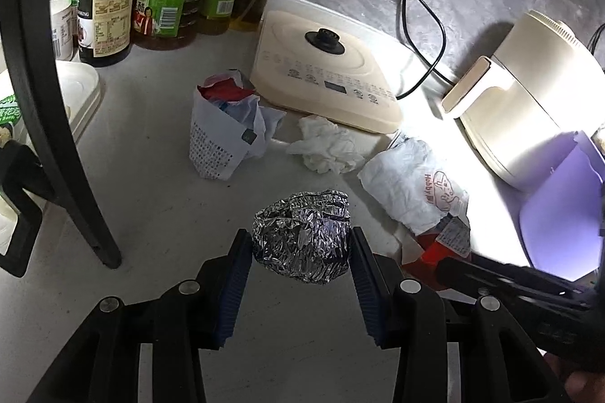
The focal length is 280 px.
- Flicking between left and right images of a stereo camera here, which would appear to jump less: the silver foil wrapper or the white tissue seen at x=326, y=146?
= the white tissue
- Rotating the picture 90 degrees counterclockwise, which would sit farther left, the white tissue or the silver foil wrapper?
= the white tissue
- If both were identical tools, which would look larger to this wrist camera, the white tissue or the silver foil wrapper?
= the silver foil wrapper
- If the cream air fryer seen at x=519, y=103 were knocked straight sideways toward the farther of the photo's left and right edges, which edge would it head for, right or left?
= left
- After img = np.flipud(img), which side of the cream air fryer is the cream induction cooker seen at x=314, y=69 on, right or left?
= left
- In a NumPy image array indexed as img[row, col] with row 0 at the top, is the row index of the cream induction cooker smaller than that of the white tissue?
= yes
